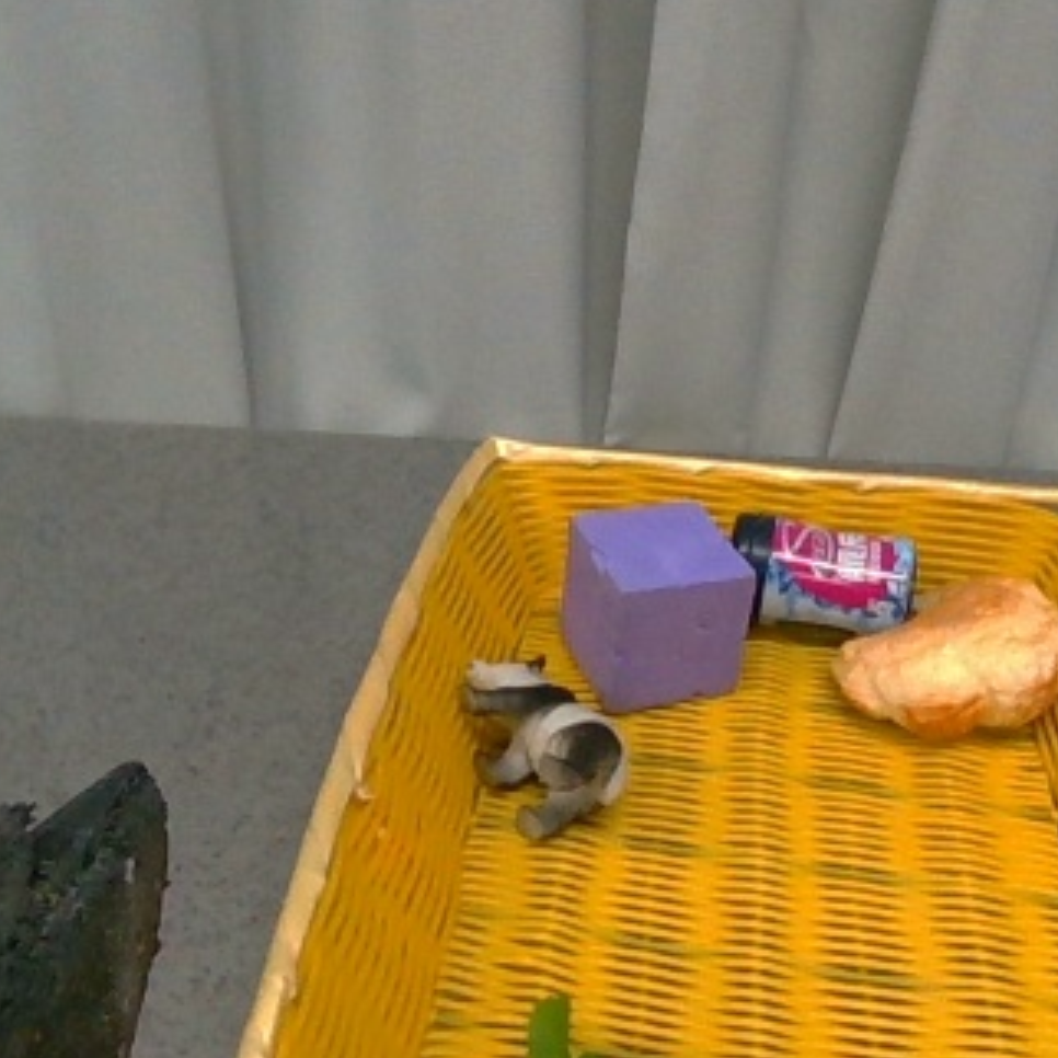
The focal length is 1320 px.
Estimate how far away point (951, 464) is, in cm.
74.1
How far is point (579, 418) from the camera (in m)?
0.73
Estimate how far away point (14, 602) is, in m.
0.59
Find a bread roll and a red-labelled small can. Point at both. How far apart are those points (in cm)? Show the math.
Bread roll: pixel (984, 655), depth ~ 49.4 cm
Red-labelled small can: pixel (816, 573), depth ~ 55.1 cm
Offset in the image plane ~ 6.1 cm
Depth offset = 55.1 - 49.4 = 5.7 cm
Total distance = sqrt(offset in the image plane**2 + depth offset**2) = sqrt(6.1**2 + 5.7**2) = 8.3 cm
